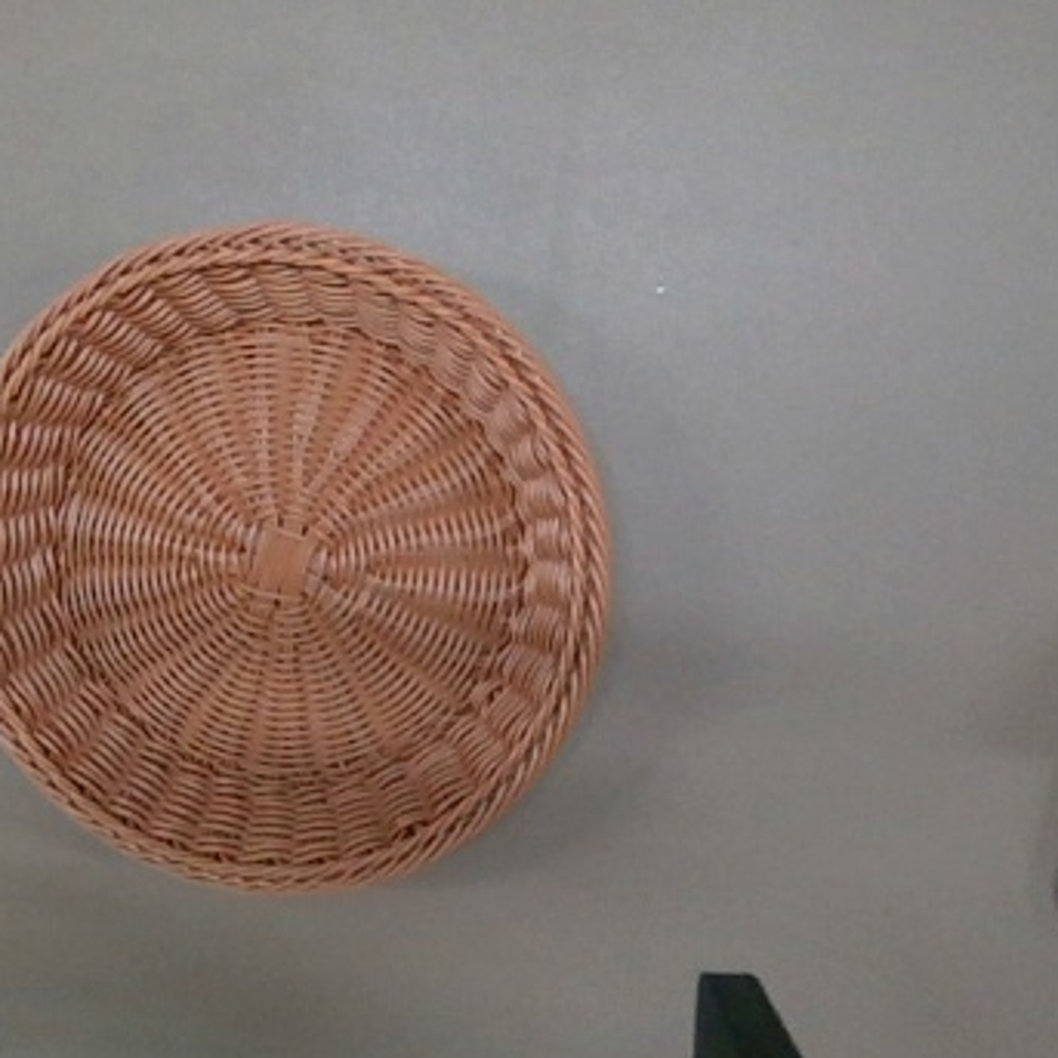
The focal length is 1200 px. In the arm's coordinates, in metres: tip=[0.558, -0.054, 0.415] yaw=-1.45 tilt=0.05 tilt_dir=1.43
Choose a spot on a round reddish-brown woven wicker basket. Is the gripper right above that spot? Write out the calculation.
Round reddish-brown woven wicker basket: at (272, 544)
Where the gripper would land: (456, 589)
Offset right in the image ≈ -0.085 m
Offset up in the image ≈ 0.021 m
Image right, in the arm's axes = (cos(yaw), sin(yaw)) = (cos(-1.45), sin(-1.45)) = (0.121, -0.993)
Image up, in the arm's axes = (-sin(yaw), cos(yaw)) = (0.993, 0.121)
Move = offset right × image right + offset up × image up = -0.085 × (0.121, -0.993) + 0.021 × (0.993, 0.121) = (0.011, 0.087) m
Target = tip + move = (0.558, -0.054) + (0.011, 0.087) = (0.569, 0.033) m
Length of the move = √(0.011² + 0.087²) = 0.088 m
Lined up (within 0.02 m)? 0.088 ≥ 0.02, so no
